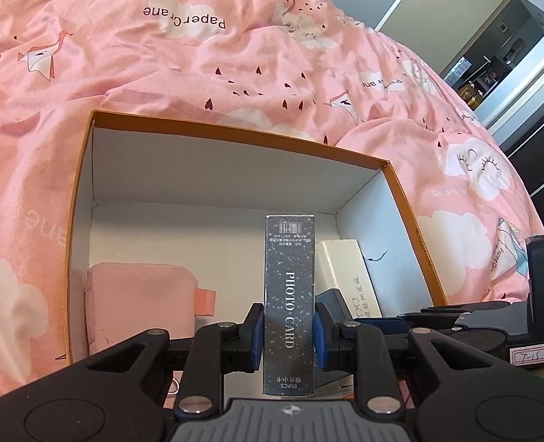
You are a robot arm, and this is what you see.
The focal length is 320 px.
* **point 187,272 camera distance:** 0.252 meters
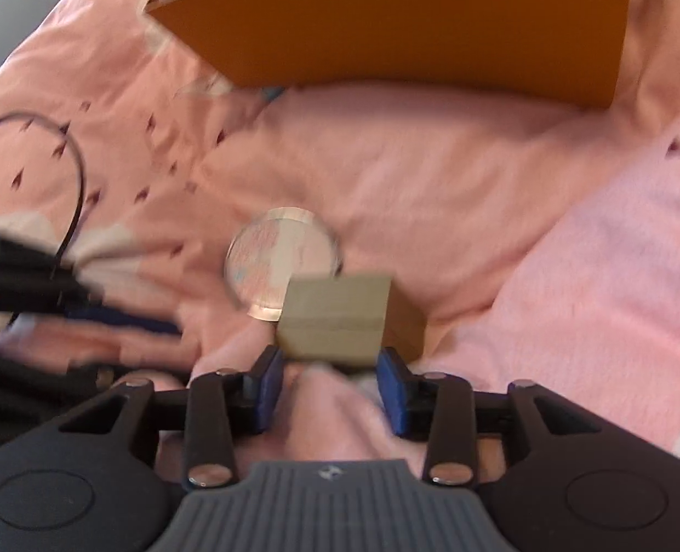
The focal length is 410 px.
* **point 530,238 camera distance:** 0.191 meters
